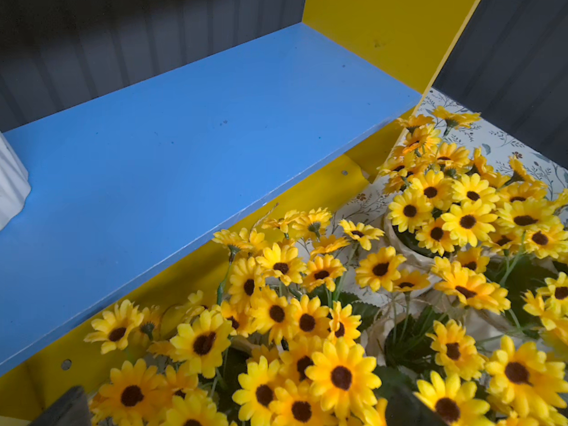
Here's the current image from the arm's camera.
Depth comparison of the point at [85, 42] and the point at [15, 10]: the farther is the point at [85, 42].
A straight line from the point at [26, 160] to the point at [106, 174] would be 73 millimetres long.
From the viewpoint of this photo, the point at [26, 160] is 237 millimetres away.
